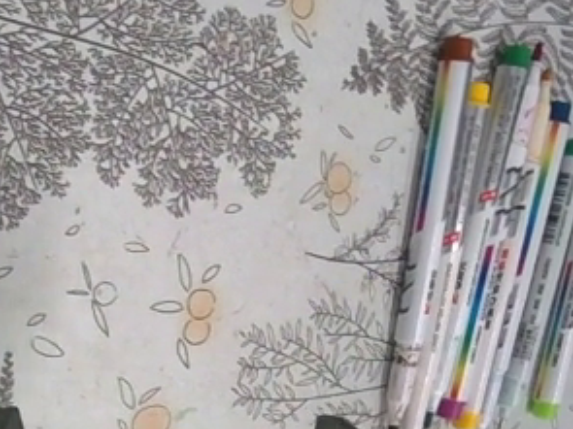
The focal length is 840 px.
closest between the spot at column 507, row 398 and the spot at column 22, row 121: spot at column 22, row 121
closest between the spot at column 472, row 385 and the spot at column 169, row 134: spot at column 169, row 134
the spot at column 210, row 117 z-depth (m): 0.23
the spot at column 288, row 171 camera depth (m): 0.25
